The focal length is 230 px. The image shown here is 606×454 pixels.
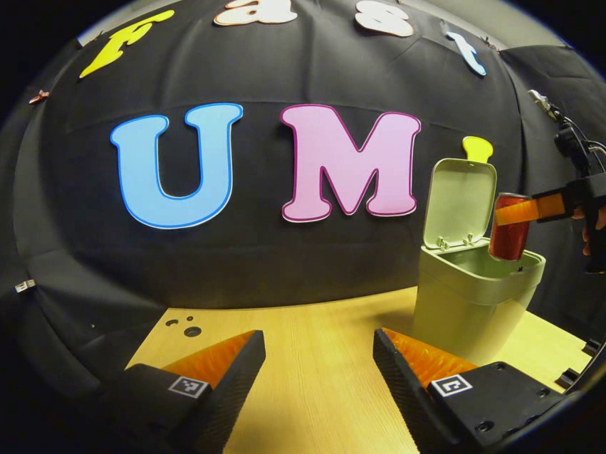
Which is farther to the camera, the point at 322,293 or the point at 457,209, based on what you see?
the point at 322,293

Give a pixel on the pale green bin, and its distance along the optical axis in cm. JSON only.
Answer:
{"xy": [474, 305], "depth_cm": 23.7}

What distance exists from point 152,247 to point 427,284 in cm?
64.5

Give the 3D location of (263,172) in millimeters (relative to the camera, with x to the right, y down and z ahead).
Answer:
(-89, -137, 486)

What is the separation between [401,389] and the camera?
0.240ft

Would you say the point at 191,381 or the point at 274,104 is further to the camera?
the point at 274,104

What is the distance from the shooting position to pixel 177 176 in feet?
1.481

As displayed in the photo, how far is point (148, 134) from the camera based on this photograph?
1.304 feet

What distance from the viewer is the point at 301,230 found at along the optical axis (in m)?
0.545

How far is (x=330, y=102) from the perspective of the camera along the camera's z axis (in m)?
0.455

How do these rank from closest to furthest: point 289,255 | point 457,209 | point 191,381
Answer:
point 191,381 → point 457,209 → point 289,255

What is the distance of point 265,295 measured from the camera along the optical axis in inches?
23.89

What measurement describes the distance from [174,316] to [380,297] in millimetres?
654

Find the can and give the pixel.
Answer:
[507,228]

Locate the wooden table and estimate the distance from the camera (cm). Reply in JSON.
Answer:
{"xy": [315, 397], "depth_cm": 31.3}

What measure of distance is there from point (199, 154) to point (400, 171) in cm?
48.3

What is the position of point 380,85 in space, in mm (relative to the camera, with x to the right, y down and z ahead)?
(192, -416, 456)

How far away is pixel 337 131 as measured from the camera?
1.557 ft

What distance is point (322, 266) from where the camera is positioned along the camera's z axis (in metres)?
0.592

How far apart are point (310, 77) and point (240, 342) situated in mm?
570
